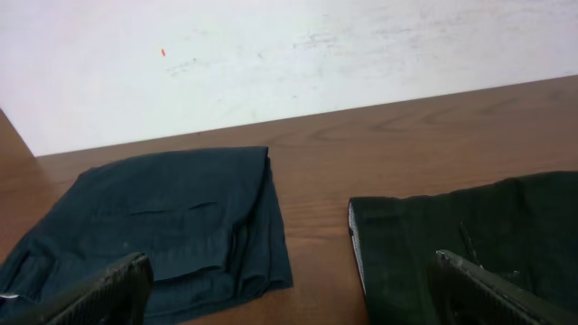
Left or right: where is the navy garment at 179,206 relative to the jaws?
left
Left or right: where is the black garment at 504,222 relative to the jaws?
right
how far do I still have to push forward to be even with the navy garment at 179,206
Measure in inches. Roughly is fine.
8
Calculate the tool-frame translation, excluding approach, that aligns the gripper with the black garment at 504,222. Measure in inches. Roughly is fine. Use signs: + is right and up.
[8, -4]
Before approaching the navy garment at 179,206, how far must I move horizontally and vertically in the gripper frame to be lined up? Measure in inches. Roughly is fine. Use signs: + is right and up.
[-5, -4]
